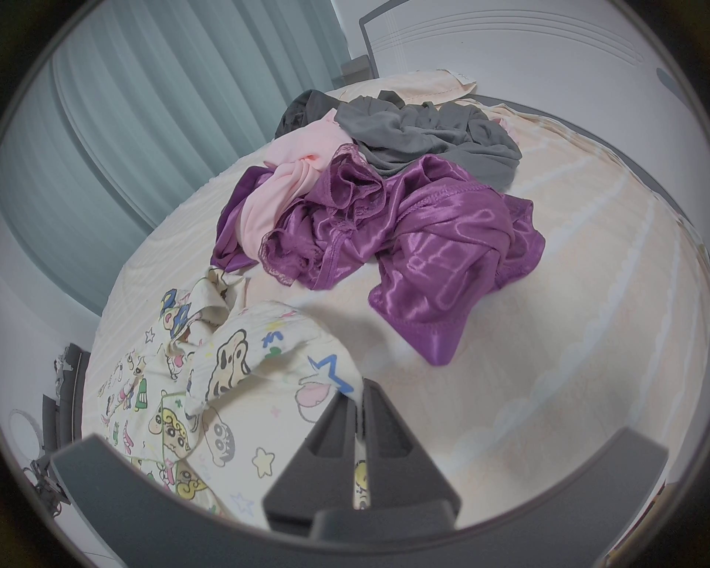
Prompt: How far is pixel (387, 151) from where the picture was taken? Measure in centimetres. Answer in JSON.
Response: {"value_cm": 17.7}

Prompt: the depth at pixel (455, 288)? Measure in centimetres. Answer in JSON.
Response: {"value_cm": 9.8}

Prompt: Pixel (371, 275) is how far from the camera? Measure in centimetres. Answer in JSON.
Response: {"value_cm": 16.0}

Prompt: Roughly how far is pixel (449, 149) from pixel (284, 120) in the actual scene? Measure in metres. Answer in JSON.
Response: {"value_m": 0.389}

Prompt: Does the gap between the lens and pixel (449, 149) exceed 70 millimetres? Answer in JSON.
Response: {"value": true}

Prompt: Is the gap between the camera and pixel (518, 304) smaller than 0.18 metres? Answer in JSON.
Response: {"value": true}

